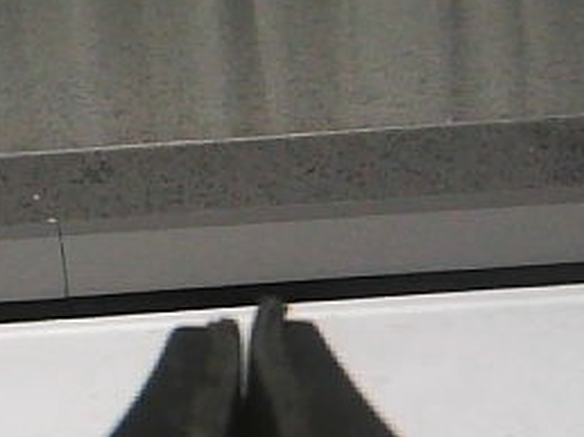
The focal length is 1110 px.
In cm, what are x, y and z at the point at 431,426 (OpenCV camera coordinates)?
(6.0, 8.9, 49.1)

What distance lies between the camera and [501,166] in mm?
576

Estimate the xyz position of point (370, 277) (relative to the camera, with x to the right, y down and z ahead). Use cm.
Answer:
(4.2, 3.2, 61.1)

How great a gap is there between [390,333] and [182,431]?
47.5 cm

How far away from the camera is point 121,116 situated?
61.4cm

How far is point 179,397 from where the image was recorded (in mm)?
104

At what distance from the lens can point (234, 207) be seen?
58.0cm

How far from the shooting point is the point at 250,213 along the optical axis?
0.587 m

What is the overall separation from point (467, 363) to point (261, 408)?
0.440 m

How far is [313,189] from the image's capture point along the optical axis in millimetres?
576

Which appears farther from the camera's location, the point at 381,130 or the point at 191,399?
the point at 381,130

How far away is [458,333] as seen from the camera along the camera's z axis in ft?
1.845

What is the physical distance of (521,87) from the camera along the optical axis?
620 millimetres

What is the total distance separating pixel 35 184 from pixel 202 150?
3.49 inches

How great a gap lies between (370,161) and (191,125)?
98 millimetres

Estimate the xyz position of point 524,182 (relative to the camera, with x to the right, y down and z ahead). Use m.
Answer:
(0.120, -0.019, 0.580)

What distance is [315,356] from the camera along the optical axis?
0.370ft

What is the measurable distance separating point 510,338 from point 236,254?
0.148 m

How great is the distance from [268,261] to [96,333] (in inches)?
3.88
